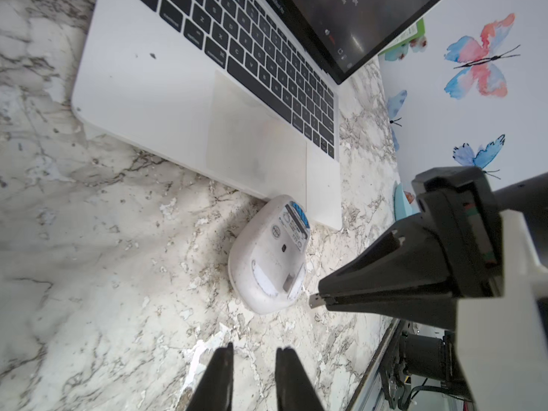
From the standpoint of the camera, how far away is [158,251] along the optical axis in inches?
6.24

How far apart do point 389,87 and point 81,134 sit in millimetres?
744

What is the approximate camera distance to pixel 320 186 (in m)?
0.323

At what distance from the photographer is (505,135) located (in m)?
0.587

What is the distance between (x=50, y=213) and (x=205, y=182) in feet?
0.326

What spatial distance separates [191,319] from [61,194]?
10.7cm

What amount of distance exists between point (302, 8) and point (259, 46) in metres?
0.077

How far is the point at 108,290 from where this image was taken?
0.436ft

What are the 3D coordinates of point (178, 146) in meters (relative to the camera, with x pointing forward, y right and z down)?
(0.174, -0.068, -0.039)

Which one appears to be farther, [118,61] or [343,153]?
[343,153]

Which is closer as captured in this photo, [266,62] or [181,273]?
[181,273]

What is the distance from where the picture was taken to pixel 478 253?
0.380ft

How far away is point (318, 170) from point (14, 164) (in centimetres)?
28.1

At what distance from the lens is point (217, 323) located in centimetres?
18.5

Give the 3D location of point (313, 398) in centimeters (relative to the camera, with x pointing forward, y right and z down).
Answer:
(6.7, 1.1, 4.9)

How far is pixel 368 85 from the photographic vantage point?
0.564 metres

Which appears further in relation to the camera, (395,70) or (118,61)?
(395,70)

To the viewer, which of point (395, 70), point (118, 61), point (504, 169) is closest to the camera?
point (118, 61)

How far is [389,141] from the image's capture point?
639 mm

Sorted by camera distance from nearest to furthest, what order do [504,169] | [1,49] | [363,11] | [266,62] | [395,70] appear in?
[1,49] < [266,62] < [363,11] < [504,169] < [395,70]

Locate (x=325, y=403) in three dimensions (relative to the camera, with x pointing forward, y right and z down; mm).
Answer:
(279, 57, 209)

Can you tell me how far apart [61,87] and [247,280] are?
0.499 feet

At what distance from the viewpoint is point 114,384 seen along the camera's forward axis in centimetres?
12.8
